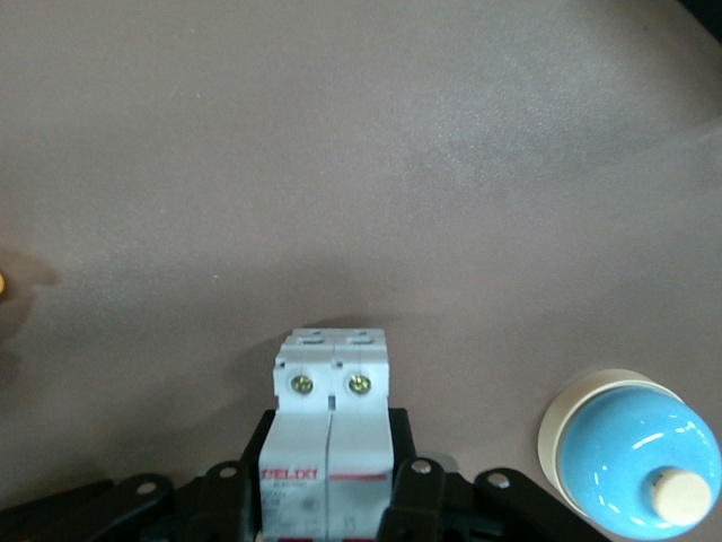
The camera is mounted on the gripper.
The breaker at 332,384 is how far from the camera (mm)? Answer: 135 mm.
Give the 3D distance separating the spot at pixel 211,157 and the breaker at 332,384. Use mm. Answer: 98 mm.
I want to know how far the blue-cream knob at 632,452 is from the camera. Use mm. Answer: 155 mm.
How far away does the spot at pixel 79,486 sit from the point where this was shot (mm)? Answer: 179 mm.
